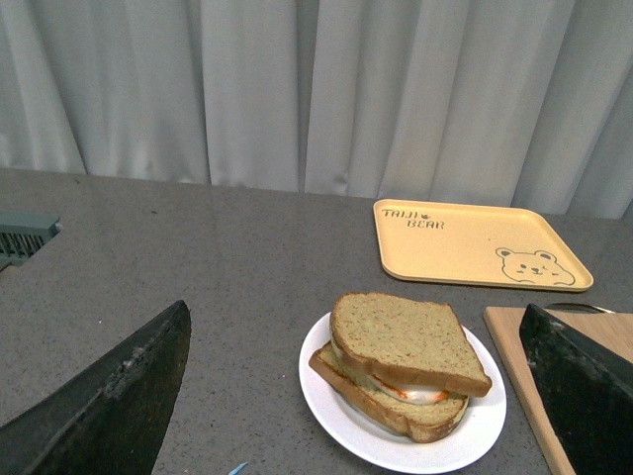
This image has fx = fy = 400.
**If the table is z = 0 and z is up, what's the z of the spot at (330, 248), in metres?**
0.000

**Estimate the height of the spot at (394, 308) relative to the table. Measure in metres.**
0.069

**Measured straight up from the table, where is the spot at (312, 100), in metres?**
0.182

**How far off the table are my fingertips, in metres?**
0.266

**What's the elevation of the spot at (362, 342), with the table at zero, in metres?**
0.077

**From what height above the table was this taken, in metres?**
0.336

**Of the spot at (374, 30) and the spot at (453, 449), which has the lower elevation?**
spot at (453, 449)

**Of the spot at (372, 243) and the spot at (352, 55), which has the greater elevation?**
spot at (352, 55)

